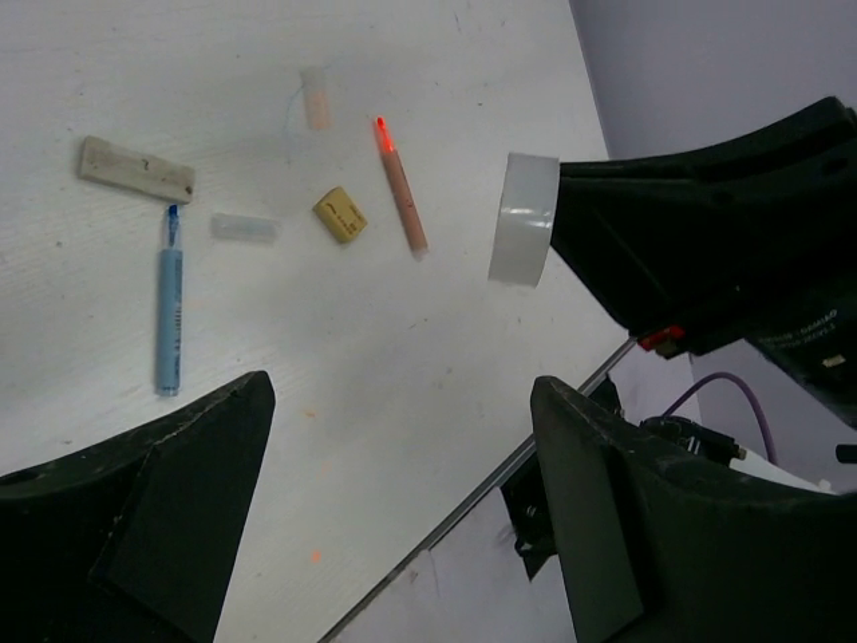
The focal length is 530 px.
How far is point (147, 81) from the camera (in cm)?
28.8
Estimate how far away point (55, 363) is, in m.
0.259
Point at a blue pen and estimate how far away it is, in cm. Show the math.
Pixel: (168, 361)
Edge pixels: (167, 395), (172, 205)
Size in pixels = √((172 − 167)² + (395 − 205)²) = 190 px
True size ≈ 10.5 cm
Depth = focal length × true size / size in pixels = 530 × 10.5 / 190 = 29.3 cm
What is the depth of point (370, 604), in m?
0.379
